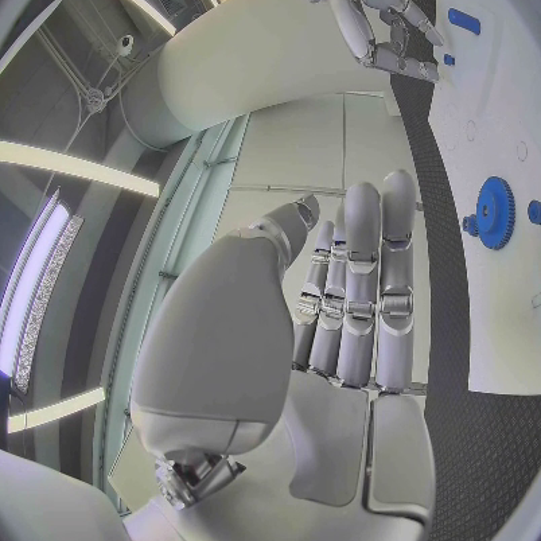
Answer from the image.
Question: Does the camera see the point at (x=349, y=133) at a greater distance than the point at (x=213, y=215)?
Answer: No

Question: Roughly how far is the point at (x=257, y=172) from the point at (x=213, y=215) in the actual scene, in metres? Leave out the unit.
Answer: 0.6

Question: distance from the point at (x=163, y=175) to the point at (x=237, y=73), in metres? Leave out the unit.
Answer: 1.2

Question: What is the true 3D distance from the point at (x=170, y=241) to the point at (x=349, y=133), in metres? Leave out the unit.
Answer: 1.9

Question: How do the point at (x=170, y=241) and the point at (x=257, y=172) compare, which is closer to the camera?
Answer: point at (x=257, y=172)

